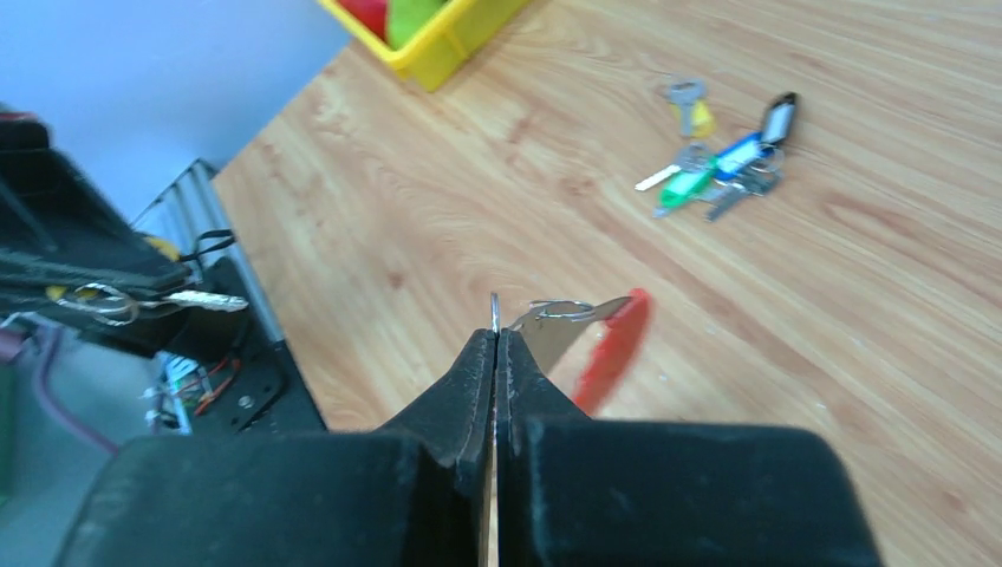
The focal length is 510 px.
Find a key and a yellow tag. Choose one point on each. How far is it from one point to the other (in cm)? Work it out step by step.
Key: pixel (694, 156), depth ~ 35.6 cm
Yellow tag: pixel (704, 123), depth ~ 36.5 cm
Offset across the image ~ 2.9 cm
Depth offset = 36.5 - 35.6 = 0.9 cm
Total distance = sqrt(offset across the image**2 + depth offset**2) = sqrt(2.9**2 + 0.9**2) = 3.0 cm
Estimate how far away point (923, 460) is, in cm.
24.2
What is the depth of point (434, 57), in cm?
48.5
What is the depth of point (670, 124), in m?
0.38
